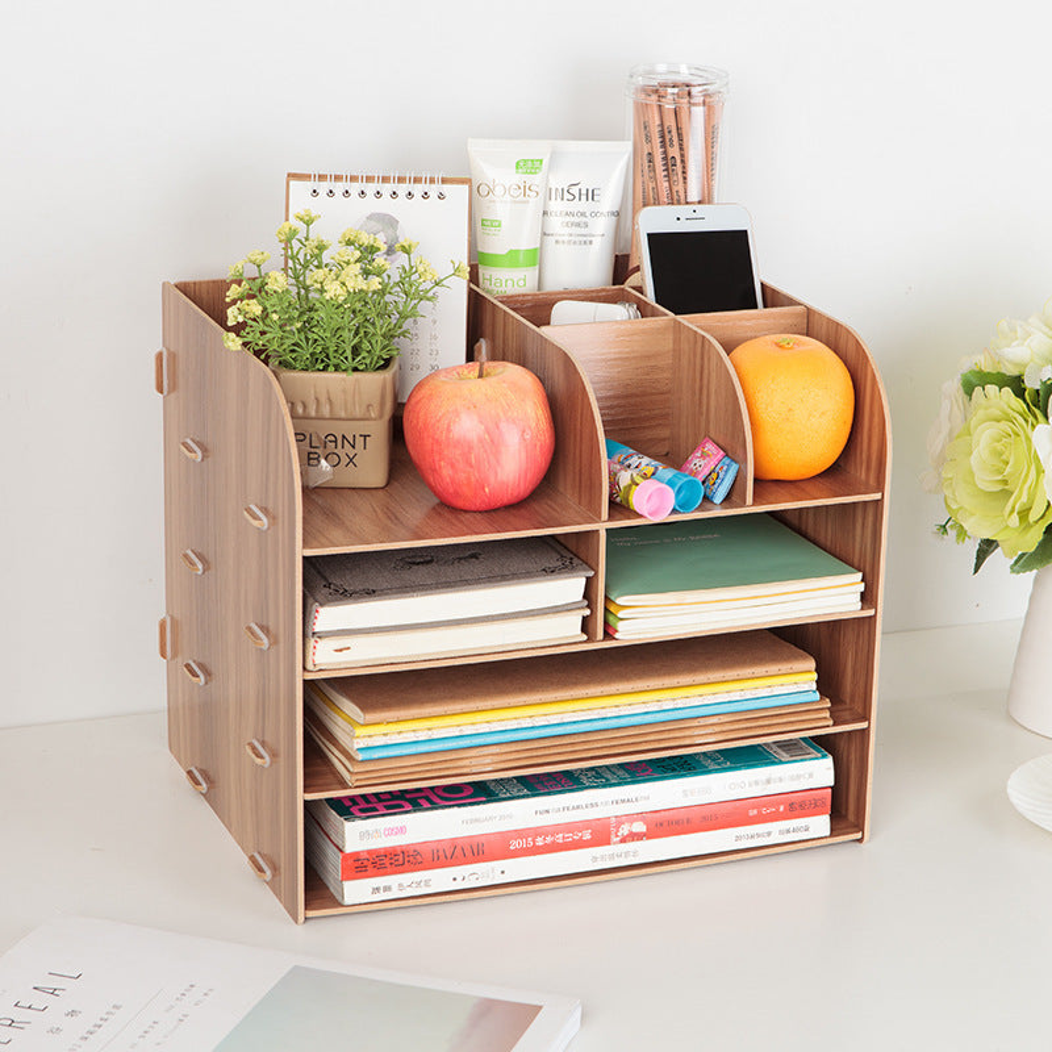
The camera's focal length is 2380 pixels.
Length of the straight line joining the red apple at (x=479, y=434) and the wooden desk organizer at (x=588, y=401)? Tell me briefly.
Approximately 0.06 metres.

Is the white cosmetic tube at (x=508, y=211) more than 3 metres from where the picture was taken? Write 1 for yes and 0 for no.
0

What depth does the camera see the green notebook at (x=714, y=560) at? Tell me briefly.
Approximately 1.38 metres.

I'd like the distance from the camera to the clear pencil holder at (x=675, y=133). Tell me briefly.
1.46 metres.

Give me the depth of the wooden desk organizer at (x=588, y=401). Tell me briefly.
The depth is 1.27 metres.

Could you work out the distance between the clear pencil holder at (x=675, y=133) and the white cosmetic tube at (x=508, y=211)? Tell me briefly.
Somewhere around 0.12 metres.

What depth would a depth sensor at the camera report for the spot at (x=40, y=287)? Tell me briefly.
It's 1.45 metres away.

